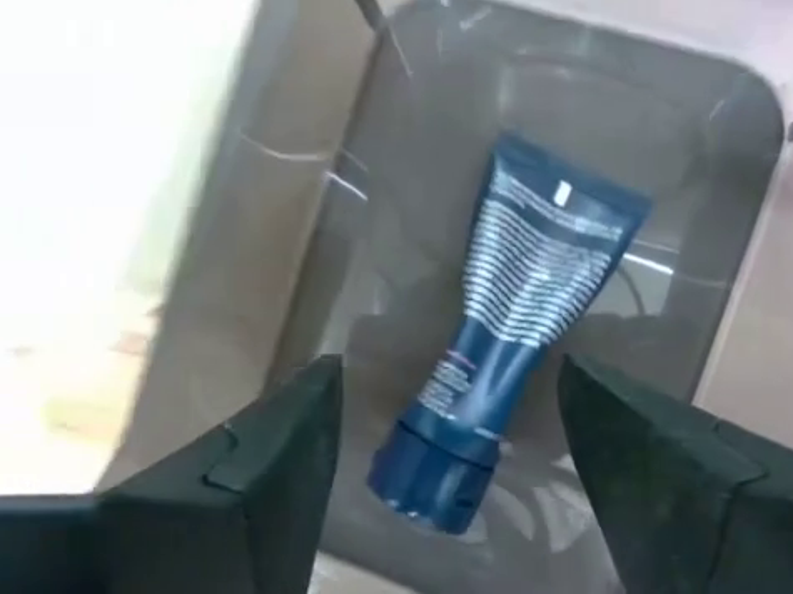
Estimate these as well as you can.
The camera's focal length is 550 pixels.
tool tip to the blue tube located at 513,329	4.1 centimeters
